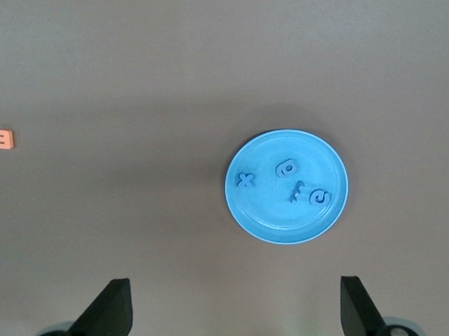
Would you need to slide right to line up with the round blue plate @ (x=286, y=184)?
yes
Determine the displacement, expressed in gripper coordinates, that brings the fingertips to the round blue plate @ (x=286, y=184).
right 2.4 in, down 1.6 in and forward 16.7 in
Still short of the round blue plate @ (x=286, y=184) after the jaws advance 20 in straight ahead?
no
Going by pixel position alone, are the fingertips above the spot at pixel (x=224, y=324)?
yes
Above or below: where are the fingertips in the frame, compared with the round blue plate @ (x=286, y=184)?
below
